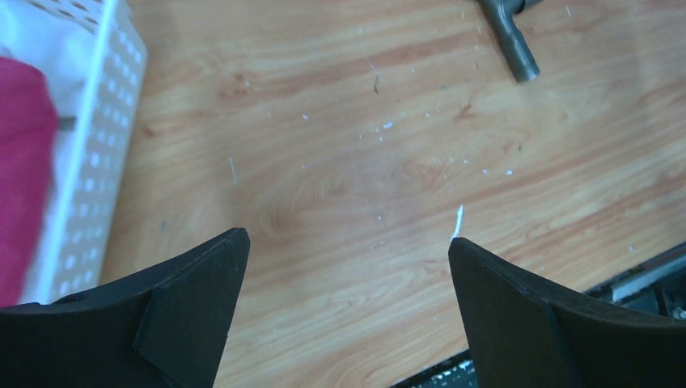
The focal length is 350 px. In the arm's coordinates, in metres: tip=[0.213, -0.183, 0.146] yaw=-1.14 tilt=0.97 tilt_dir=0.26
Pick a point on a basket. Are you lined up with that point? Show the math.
Basket: pixel (63, 274)
Where the gripper would land if lowered straight down: (308, 232)
Offset right in the image ≈ -0.140 m
Offset up in the image ≈ -0.023 m
Image right, in the arm's axes = (cos(yaw), sin(yaw)) = (cos(-1.14), sin(-1.14)) = (0.418, -0.909)
Image up, in the arm's axes = (-sin(yaw), cos(yaw)) = (0.909, 0.418)
Move = offset right · image right + offset up · image up = -0.140 · (0.418, -0.909) + (-0.023) · (0.909, 0.418) = (-0.079, 0.118) m
Target = tip + move = (0.213, -0.183) + (-0.079, 0.118) = (0.134, -0.065) m
Distance to move = √((-0.079)² + 0.118²) = 0.142 m
Lined up (within 0.02 m)? 0.142 ≥ 0.02, so no
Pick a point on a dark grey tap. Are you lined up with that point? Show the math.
Dark grey tap: pixel (515, 58)
Where the gripper would land if lowered straight down: (308, 232)
Offset right in the image ≈ 0.178 m
Offset up in the image ≈ 0.158 m
Image right, in the arm's axes = (cos(yaw), sin(yaw)) = (cos(-1.14), sin(-1.14)) = (0.418, -0.909)
Image up, in the arm's axes = (-sin(yaw), cos(yaw)) = (0.909, 0.418)
Move = offset right · image right + offset up · image up = 0.178 · (0.418, -0.909) + 0.158 · (0.909, 0.418) = (0.218, -0.096) m
Target = tip + move = (0.213, -0.183) + (0.218, -0.096) = (0.431, -0.279) m
Distance to move = √(0.218² + (-0.096)²) = 0.238 m
Lined up (within 0.02 m)? 0.238 ≥ 0.02, so no
